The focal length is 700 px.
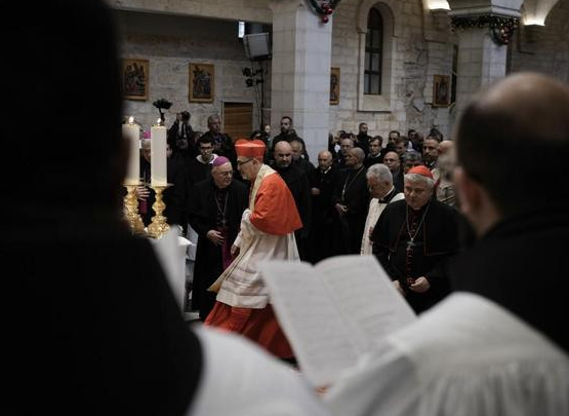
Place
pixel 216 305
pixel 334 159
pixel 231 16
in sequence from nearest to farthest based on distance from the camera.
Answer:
pixel 216 305 → pixel 334 159 → pixel 231 16

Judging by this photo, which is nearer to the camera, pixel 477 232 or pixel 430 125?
pixel 477 232

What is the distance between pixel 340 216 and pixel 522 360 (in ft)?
21.3

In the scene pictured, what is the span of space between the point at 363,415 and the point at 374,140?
31.4 ft

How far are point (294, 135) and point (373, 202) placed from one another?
353cm

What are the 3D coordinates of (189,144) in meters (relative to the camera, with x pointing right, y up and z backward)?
(-1.27, 0.85, -9.35)

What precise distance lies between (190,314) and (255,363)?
5565mm

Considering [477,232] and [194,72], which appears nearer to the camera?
[477,232]

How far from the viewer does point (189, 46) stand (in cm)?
1401

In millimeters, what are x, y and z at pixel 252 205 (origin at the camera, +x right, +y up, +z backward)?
(-253, 16, -5590)

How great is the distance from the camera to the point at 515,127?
1.23 m

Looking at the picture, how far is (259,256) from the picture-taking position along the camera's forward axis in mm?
5624

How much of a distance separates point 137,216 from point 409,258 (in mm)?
1753

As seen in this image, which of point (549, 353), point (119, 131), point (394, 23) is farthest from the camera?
point (394, 23)

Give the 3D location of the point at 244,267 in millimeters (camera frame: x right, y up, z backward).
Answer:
(-317, -471, -5570)

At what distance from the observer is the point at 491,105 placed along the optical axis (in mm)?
1259

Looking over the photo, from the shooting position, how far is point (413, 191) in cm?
453

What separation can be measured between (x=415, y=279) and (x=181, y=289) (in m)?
1.74

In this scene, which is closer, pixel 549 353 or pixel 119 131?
pixel 119 131

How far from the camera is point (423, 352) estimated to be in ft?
3.83

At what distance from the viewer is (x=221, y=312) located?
5753 millimetres

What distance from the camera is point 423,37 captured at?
17407mm

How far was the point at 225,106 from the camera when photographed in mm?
14662
